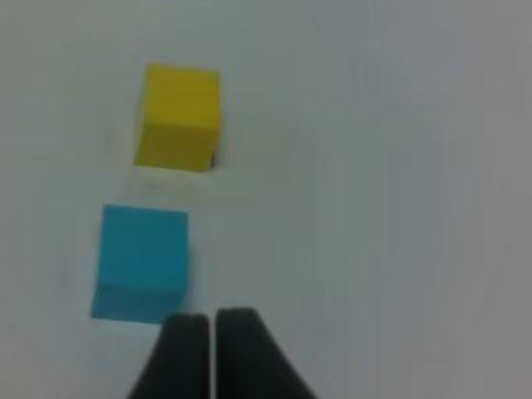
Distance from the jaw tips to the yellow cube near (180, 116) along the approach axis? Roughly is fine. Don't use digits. two hundred eighty-three millimetres
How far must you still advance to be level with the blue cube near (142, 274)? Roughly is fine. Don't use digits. two hundred five millimetres
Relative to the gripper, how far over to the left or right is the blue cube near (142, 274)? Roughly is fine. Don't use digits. left: twelve millimetres
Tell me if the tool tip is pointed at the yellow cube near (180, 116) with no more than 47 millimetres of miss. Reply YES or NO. NO
